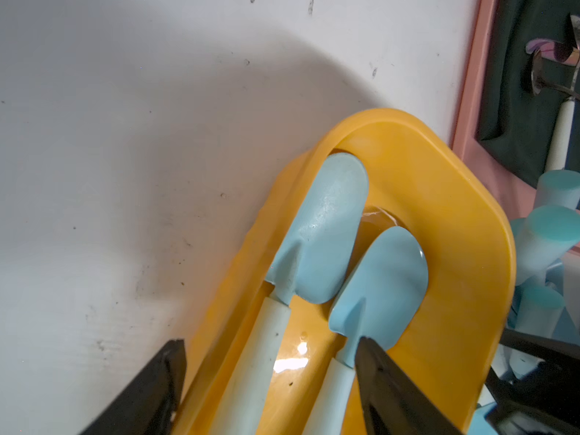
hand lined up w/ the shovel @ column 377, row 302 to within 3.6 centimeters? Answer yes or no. no
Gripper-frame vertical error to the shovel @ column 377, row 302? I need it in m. Move the gripper 0.046 meters down.
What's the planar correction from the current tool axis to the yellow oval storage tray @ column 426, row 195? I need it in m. Move 0.100 meters right and 0.023 meters up.
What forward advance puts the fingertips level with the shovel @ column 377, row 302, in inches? Looks like 2.6 inches.
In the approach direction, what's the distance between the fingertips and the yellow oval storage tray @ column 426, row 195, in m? 0.084 meters or so.
